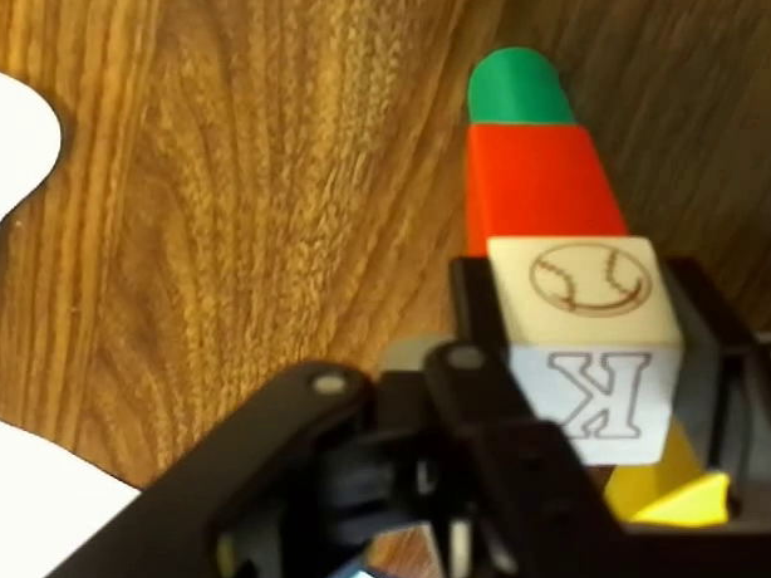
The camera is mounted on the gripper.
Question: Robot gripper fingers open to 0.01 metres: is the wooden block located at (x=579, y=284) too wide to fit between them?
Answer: yes

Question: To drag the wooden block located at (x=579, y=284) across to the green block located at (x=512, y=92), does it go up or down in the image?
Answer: up

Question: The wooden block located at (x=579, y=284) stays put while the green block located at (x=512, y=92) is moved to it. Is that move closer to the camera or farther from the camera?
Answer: closer

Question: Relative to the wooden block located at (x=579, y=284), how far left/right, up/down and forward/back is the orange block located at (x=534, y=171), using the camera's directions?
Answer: left by 0.001 metres / up by 0.022 metres / forward by 0.050 metres

